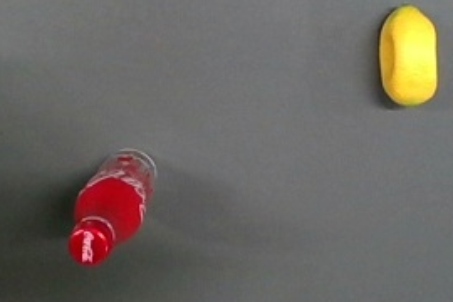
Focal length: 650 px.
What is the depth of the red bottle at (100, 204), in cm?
49.0
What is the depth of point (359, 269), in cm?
61.9
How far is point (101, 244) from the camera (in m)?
0.424
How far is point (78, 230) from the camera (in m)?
0.431
